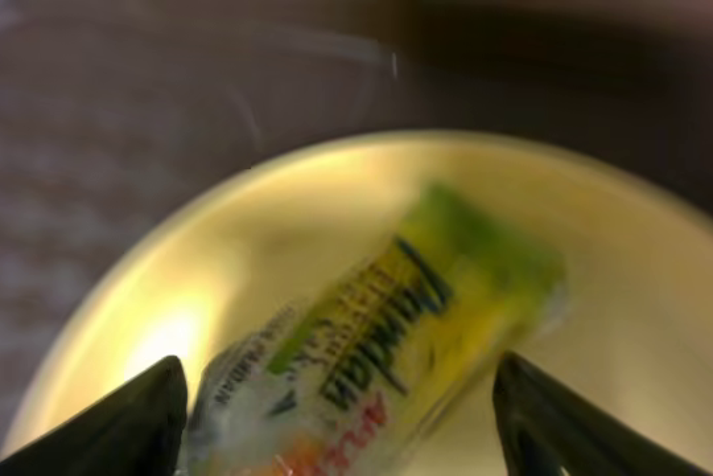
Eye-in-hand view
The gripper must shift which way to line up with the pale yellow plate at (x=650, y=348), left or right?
right
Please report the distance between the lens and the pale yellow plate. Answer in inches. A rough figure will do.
4
